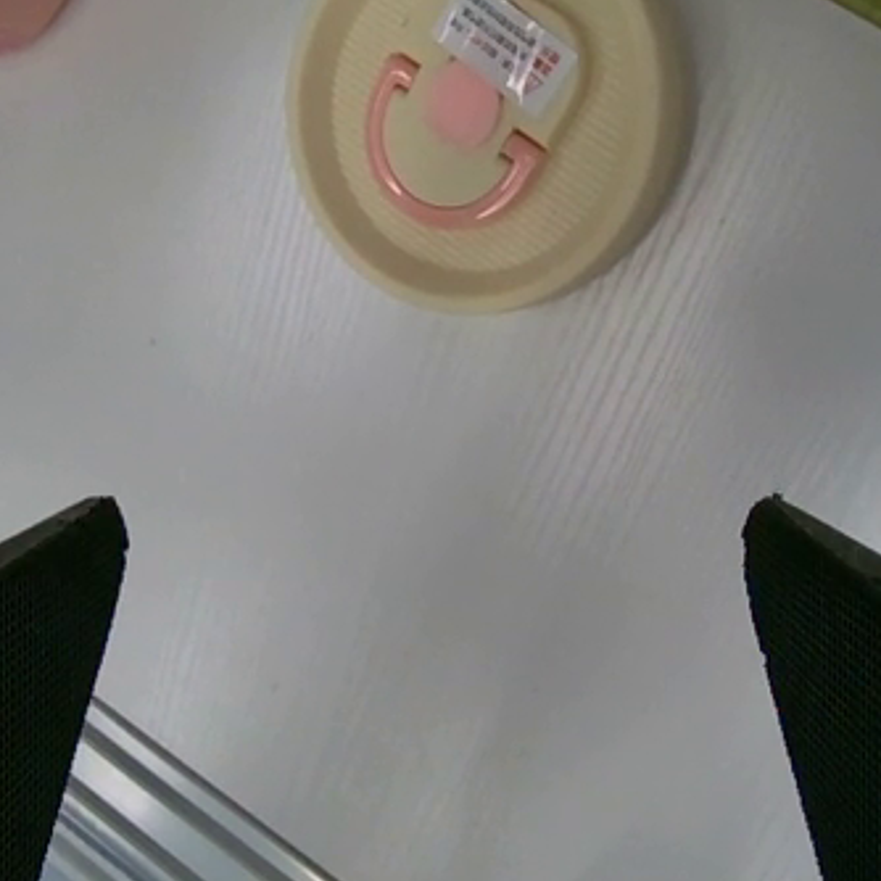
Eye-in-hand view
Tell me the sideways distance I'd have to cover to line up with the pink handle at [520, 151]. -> 2.3 centimeters to the right.
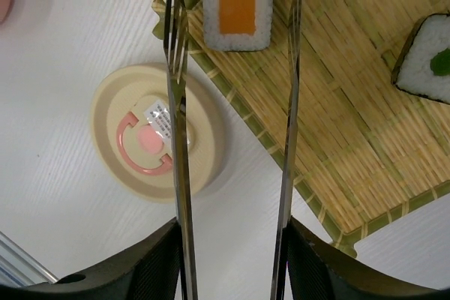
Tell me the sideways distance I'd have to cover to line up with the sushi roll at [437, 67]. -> 11.1 centimeters to the right.
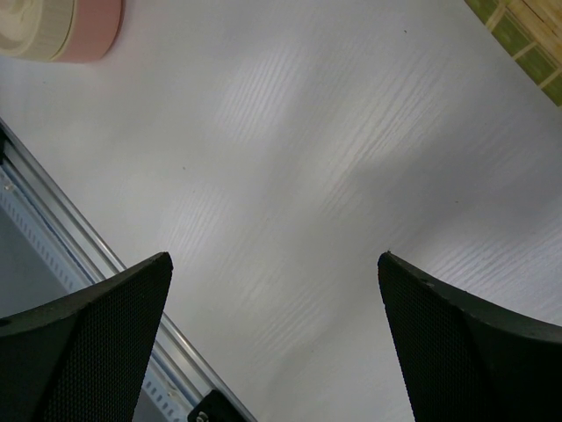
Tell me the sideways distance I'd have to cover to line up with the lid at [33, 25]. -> 17.1 centimeters to the left.
